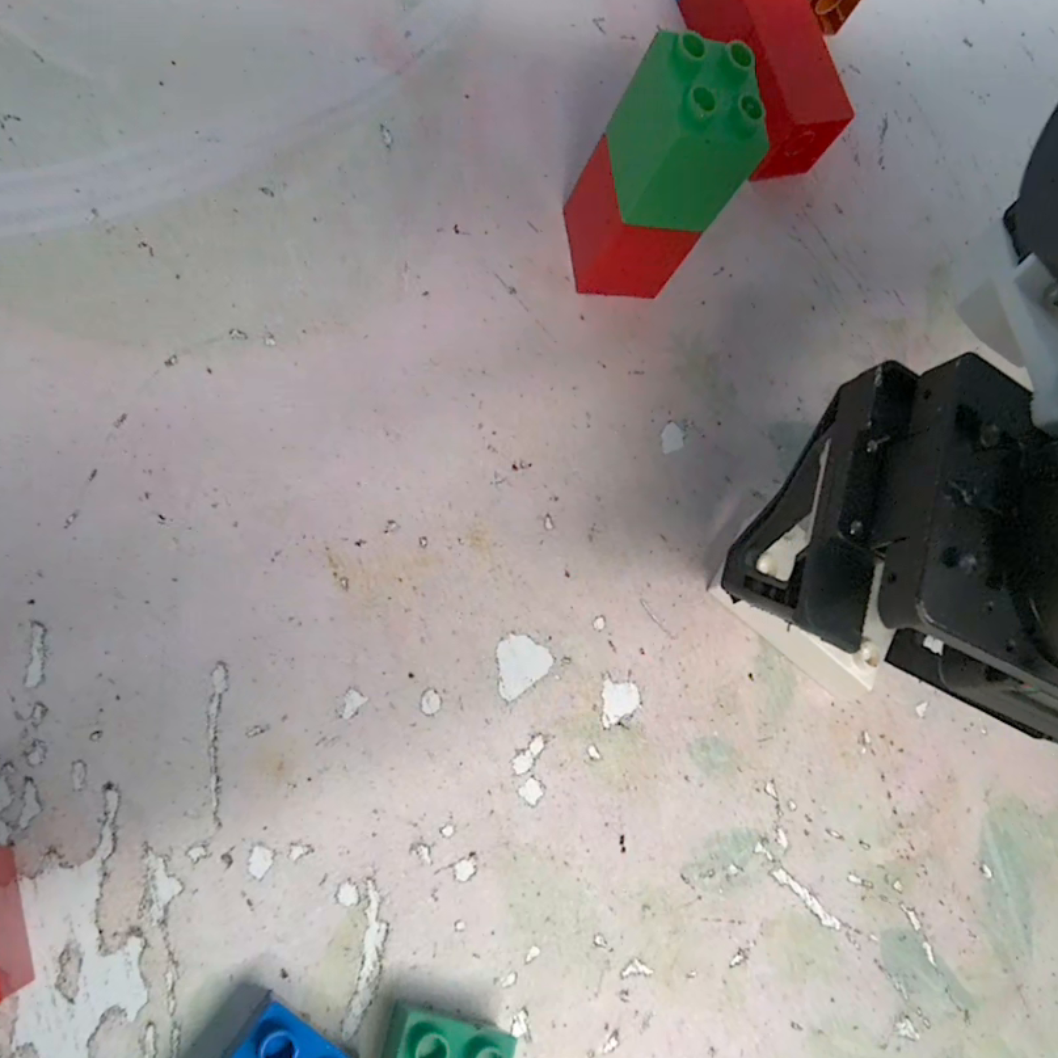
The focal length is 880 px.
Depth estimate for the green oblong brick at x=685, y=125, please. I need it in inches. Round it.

10 inches

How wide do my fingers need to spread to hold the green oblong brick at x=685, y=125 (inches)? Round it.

2 inches

